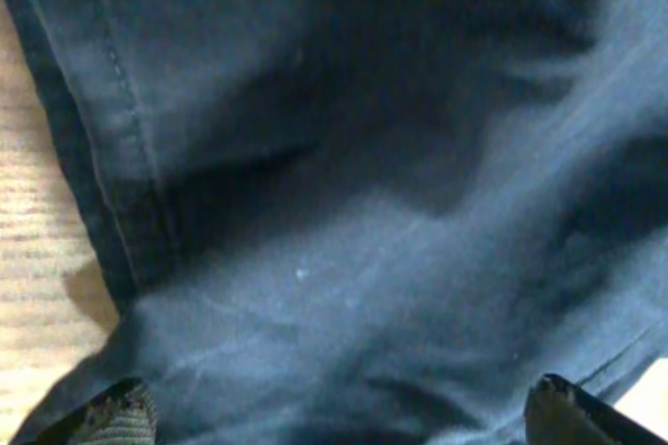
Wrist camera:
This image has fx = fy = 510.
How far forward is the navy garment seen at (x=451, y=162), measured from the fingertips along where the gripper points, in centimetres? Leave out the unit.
3.6
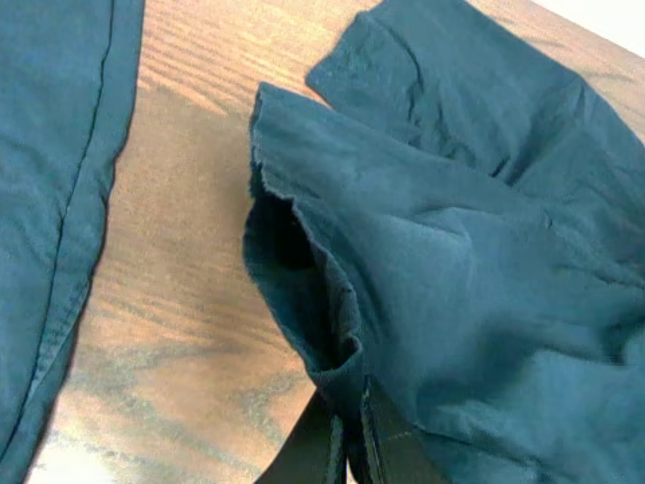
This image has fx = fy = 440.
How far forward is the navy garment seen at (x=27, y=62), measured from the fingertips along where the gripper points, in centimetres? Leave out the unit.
26.4
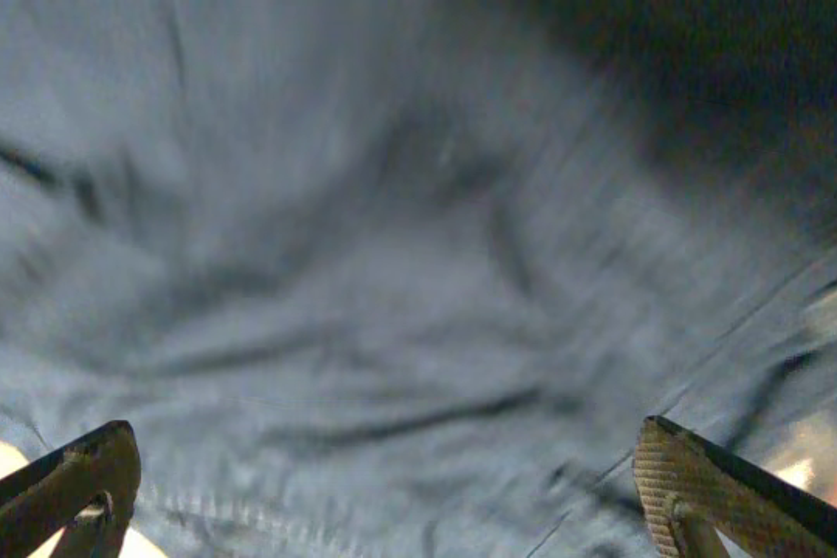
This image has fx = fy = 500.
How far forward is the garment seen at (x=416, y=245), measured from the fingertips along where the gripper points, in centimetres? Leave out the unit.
9.5
